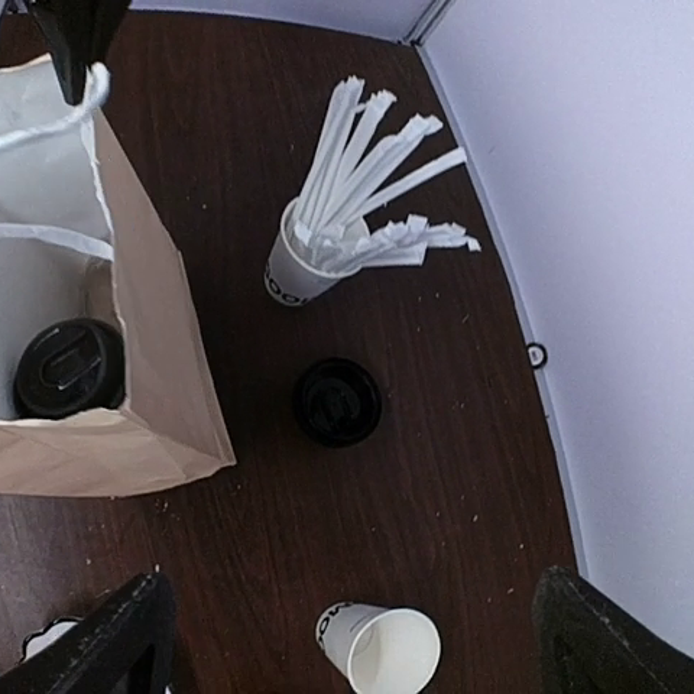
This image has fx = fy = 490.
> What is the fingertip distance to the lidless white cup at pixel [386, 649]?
0.365 m
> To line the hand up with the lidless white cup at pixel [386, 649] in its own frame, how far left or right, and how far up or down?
right: 0.033 m and down: 0.318 m
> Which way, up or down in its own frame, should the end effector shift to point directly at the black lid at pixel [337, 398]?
down
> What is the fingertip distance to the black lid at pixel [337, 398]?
0.409 m
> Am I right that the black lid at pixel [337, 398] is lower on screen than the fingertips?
no
